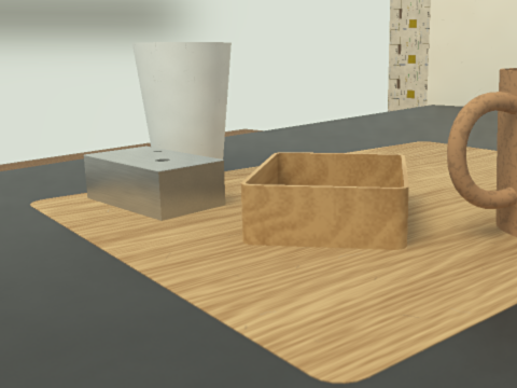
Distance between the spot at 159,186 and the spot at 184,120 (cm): 12
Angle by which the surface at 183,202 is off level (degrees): 90
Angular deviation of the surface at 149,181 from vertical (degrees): 0
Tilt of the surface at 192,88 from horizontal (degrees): 84
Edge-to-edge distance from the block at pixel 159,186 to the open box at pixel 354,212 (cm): 3
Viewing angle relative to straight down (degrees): 77
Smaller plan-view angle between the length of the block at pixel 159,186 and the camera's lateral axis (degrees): 47
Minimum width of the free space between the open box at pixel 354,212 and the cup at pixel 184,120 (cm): 9
